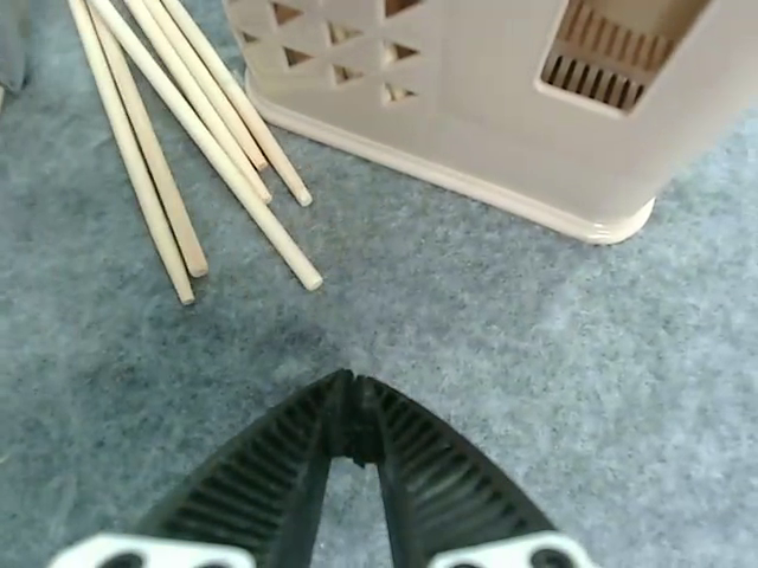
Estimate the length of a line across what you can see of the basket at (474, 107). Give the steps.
True size ≈ 13.4 cm
Edges: (270, 121), (732, 121)
Size in pixels = 732 − 270 = 462 px
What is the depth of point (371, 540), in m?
0.142
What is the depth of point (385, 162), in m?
0.177
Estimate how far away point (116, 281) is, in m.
0.163
